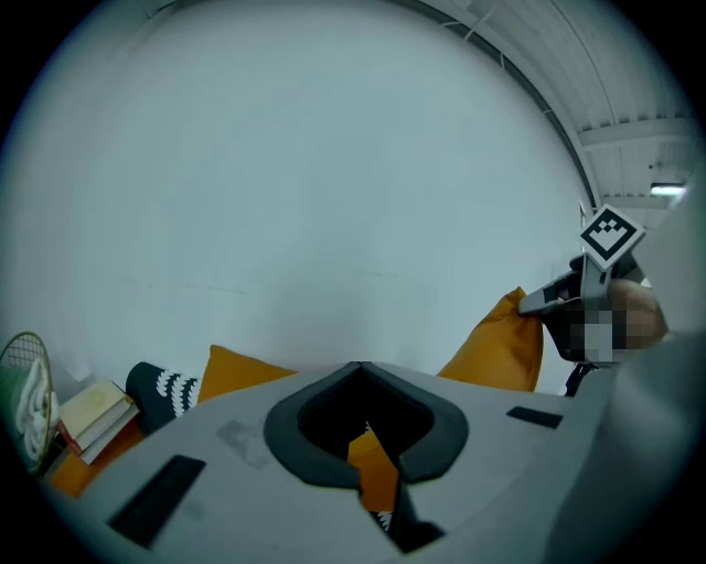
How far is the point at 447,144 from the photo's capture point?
409 mm

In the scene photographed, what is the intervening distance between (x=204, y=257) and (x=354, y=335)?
43.5 cm

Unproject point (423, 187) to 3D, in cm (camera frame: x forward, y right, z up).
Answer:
(41.6, 19.7, 27.1)

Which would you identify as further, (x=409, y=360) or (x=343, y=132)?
(x=409, y=360)

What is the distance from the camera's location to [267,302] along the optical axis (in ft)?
1.24

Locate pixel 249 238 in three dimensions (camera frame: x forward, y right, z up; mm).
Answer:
(346, -243, 104)

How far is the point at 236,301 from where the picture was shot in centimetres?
35.9

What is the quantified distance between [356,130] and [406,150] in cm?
14.9

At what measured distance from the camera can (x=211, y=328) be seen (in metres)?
0.35

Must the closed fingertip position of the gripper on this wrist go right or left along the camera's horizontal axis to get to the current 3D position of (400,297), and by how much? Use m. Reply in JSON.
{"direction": "right", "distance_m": 0.123}

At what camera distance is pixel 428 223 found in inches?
17.14

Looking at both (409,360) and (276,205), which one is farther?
(409,360)

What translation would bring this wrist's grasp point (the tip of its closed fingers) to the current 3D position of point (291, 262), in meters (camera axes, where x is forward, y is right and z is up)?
(0.266, -0.154, 0.101)

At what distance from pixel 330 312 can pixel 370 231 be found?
226 mm

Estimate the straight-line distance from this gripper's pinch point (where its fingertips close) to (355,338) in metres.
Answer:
0.34

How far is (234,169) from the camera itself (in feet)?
1.01

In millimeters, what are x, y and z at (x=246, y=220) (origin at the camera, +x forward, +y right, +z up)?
(338, -251, 146)

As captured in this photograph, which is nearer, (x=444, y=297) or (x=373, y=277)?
(x=373, y=277)

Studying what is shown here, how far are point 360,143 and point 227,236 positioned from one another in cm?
40.6

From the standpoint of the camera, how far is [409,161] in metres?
0.40

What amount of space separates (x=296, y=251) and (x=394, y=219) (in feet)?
0.86

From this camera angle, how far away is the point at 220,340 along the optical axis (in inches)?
14.15

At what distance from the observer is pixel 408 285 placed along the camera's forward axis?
0.45 meters

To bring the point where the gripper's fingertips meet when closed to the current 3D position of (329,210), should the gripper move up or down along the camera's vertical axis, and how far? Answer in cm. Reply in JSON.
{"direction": "up", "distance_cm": 22.6}

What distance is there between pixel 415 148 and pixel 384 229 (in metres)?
0.28
